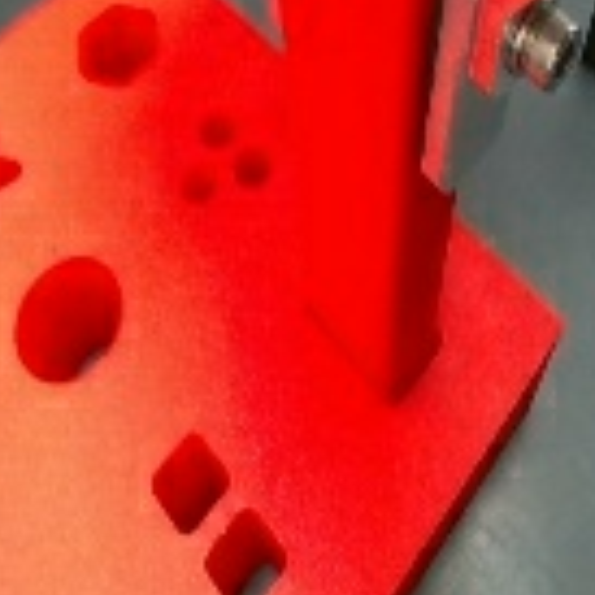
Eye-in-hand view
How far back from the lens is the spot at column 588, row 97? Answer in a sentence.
The estimated depth of the spot at column 588, row 97 from the camera is 31.7 cm.
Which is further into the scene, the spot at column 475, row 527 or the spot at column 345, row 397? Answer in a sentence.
Seen from the camera, of the spot at column 475, row 527 and the spot at column 345, row 397 the further one is the spot at column 475, row 527.
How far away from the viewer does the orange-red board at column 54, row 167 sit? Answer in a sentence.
The photo places the orange-red board at column 54, row 167 at a depth of 25.8 cm.
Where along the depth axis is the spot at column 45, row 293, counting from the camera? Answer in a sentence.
The distance from the camera to the spot at column 45, row 293 is 24.6 cm.
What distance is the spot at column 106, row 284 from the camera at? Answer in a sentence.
The spot at column 106, row 284 sits 24.7 cm from the camera.
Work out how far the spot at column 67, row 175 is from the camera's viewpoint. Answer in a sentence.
The photo places the spot at column 67, row 175 at a depth of 25.7 cm.
